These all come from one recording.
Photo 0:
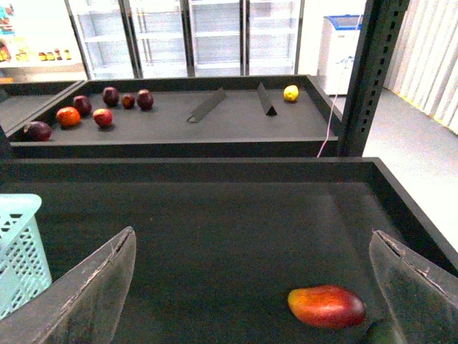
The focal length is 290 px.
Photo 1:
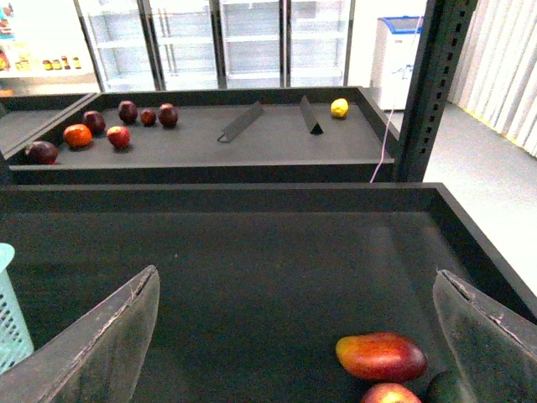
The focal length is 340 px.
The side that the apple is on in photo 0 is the left.
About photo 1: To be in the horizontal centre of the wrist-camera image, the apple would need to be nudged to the right.
